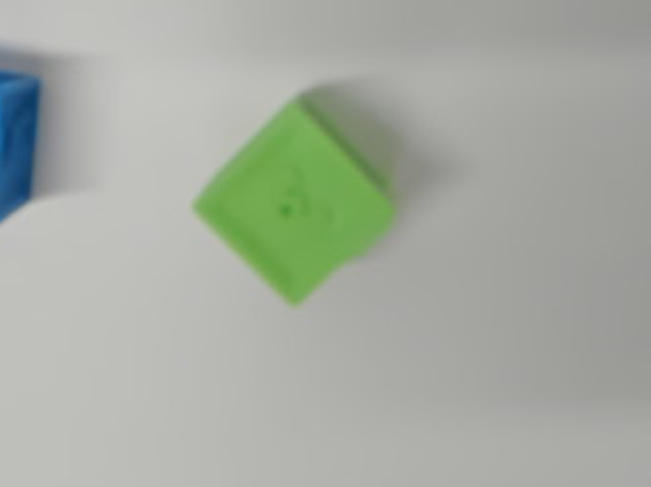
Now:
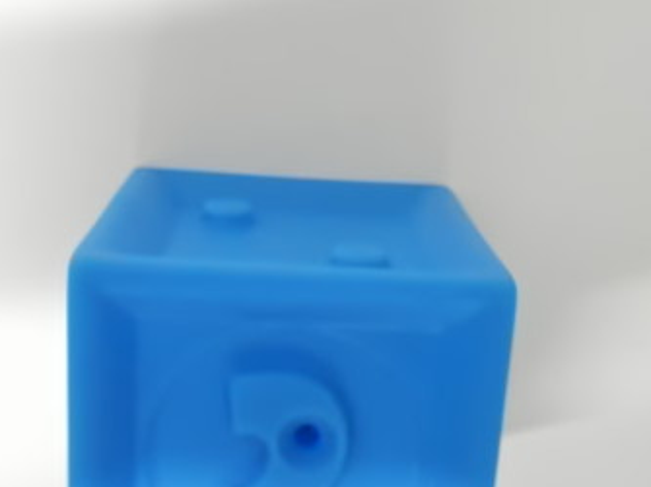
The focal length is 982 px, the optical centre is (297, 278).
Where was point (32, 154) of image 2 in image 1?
out of view
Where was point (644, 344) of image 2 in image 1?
[123, 155]
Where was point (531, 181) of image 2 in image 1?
[72, 78]
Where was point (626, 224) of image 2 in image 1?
[112, 100]
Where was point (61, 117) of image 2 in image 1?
out of view
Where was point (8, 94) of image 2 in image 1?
out of view
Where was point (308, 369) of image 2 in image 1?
out of view
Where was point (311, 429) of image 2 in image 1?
out of view
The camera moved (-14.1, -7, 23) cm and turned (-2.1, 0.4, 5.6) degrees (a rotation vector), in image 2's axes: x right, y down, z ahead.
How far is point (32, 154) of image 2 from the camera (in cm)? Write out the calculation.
In image 1: out of view, so can't triangulate
Depth by eye ≈ 16.4 cm
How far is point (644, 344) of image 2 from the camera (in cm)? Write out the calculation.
In image 1: (123, 155)
Lens distortion: small
Corrected for the turn = (123, 155) rotated by (2.1, -0.4, -5.6) degrees = (102, 136)
Parallax in x = 102 − 644 = -542 px
Pixels from centre = 102 − 297 = -195 px
Depth = (focal length × move right − pixels from centre × move ahead) / parallax = (982 × (-14.1) − (-195) × 23) / (-542) = (-13846.2 − (-4485)) / (-542) = -9361.2 / (-542) = 17.3 cm
